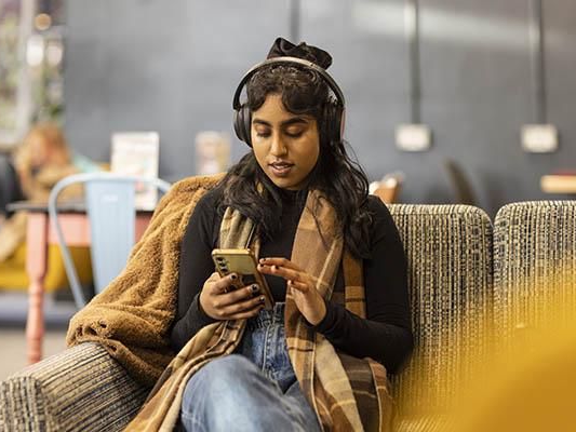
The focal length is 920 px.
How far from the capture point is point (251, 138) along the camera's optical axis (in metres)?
1.65

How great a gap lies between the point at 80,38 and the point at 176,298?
4.16 m

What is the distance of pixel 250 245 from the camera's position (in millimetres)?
1633

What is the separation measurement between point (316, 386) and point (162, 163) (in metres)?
4.07

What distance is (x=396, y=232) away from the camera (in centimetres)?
167

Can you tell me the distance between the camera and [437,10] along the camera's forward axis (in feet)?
16.6

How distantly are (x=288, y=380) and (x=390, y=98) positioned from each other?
12.3 ft

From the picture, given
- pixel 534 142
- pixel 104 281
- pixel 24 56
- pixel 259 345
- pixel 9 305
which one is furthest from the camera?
pixel 24 56

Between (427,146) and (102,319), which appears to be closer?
(102,319)

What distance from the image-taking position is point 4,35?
7.30 meters

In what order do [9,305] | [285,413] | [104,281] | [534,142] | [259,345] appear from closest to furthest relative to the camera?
[285,413] < [259,345] < [104,281] < [534,142] < [9,305]

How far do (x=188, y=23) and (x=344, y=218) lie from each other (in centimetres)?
392

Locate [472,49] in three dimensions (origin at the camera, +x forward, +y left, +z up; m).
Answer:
(5.01, -1.00, 0.90)

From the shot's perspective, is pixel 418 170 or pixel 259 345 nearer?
pixel 259 345

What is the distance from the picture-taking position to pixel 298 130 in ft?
5.23

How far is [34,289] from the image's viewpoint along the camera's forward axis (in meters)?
3.19

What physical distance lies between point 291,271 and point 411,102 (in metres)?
3.79

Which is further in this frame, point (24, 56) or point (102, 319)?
point (24, 56)

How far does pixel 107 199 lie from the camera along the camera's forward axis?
3.12 meters

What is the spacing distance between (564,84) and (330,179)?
3535mm

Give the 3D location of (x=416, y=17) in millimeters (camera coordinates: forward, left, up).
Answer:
(5075, -705, 1087)

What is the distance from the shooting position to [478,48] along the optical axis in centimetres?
500

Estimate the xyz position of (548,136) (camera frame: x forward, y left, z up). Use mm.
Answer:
(4871, -1368, 417)
